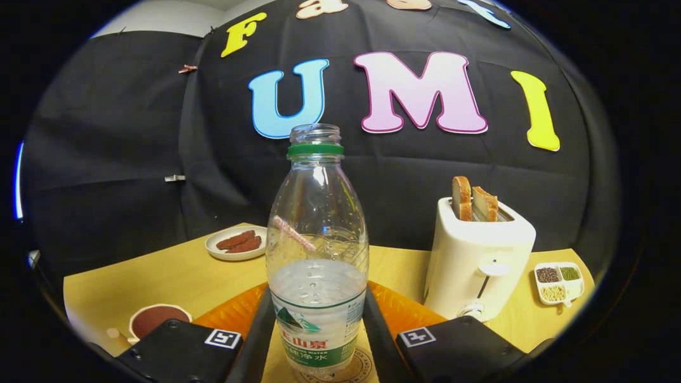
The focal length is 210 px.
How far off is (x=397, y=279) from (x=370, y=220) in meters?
0.27

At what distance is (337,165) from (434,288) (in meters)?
0.20

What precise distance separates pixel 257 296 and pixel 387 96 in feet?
1.84

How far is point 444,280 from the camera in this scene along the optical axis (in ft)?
0.60

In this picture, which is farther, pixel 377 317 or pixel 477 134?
pixel 477 134

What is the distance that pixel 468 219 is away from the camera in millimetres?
222

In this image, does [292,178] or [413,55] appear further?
[413,55]

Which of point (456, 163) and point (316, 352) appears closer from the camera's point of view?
point (316, 352)

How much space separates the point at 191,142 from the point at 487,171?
1.17 metres

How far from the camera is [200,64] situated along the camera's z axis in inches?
30.47

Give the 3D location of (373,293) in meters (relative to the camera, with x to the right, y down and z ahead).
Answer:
(0.023, 0.074, 0.117)

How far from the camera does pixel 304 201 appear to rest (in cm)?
9.9

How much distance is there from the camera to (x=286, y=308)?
0.09 meters

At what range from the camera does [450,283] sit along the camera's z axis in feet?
0.58

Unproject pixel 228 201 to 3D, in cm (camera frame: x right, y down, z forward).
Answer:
(-47.2, 4.5, 79.0)

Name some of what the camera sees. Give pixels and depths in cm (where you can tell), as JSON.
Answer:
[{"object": "bottle", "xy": [318, 260], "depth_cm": 9.4}, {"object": "coaster", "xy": [346, 378]}]

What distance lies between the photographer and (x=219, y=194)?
80.0cm

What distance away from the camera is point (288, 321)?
9.2 cm
